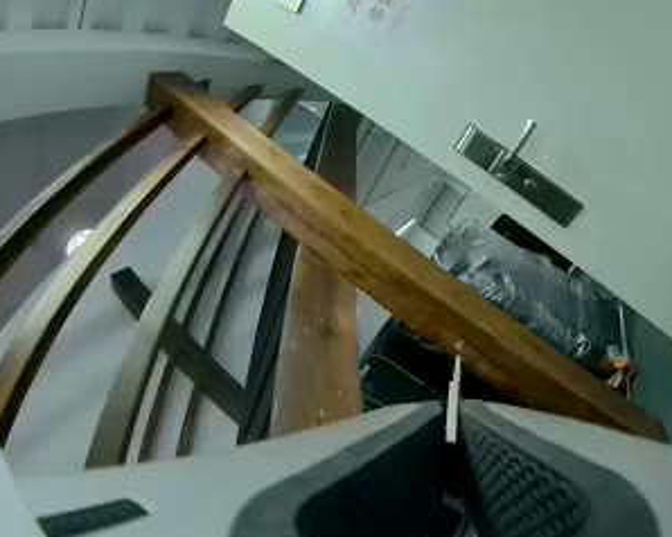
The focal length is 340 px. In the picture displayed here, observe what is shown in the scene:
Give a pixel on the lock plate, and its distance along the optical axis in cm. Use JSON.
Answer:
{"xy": [519, 168], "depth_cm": 69.3}

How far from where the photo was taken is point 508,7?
575 millimetres

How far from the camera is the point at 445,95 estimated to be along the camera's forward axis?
0.732m

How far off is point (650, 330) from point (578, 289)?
45.1cm

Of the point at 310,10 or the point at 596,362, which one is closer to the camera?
the point at 310,10

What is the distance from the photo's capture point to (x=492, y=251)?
1.545m

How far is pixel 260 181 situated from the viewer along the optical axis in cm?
113.8

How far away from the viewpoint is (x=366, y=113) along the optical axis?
0.859 meters

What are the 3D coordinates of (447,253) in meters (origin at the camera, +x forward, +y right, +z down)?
(1.533, 0.513, -0.066)

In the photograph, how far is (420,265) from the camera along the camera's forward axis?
3.352ft

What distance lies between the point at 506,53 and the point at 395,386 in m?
1.245

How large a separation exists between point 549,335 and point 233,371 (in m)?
1.826

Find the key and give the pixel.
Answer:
(452, 400)

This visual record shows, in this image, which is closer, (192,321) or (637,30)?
(637,30)

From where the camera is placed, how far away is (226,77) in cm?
159.0

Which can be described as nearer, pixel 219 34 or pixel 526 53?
pixel 526 53

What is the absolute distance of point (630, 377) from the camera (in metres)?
1.104

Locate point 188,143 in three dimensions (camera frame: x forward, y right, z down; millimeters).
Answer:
(1127, -507, -401)

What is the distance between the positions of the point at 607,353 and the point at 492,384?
808mm
